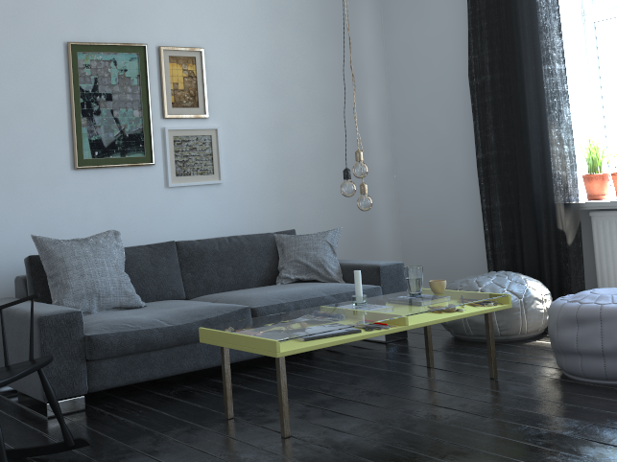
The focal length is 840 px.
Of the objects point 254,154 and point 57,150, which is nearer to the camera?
point 57,150

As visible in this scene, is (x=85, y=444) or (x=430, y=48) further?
(x=430, y=48)

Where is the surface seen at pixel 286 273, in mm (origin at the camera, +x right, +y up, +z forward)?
(-145, -273, 5557)

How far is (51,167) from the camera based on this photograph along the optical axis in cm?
519

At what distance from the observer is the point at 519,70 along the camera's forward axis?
5688 millimetres

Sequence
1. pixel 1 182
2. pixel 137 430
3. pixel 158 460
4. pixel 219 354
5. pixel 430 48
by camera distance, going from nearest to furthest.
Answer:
pixel 158 460 < pixel 137 430 < pixel 219 354 < pixel 1 182 < pixel 430 48

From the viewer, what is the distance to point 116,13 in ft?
17.9

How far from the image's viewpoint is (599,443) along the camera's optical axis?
3161mm

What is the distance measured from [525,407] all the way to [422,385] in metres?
0.62

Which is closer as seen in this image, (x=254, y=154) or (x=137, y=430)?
(x=137, y=430)

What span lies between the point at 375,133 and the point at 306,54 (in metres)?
0.90

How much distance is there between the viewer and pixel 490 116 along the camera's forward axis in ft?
19.3

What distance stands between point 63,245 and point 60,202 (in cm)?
65

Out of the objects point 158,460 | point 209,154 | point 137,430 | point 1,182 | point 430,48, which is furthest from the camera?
point 430,48

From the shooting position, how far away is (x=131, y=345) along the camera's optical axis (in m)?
4.23

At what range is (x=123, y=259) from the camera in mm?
4916

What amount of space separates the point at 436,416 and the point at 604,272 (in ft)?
7.84

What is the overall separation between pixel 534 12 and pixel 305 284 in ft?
7.70

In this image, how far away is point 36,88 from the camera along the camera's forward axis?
5.12 metres

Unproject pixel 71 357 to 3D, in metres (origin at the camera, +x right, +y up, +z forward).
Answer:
(-1.13, -0.60, 4.08)

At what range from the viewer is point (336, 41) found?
658 centimetres

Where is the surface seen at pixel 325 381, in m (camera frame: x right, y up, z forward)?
(0.09, -0.76, 4.39)

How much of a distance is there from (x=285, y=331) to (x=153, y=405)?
5659mm
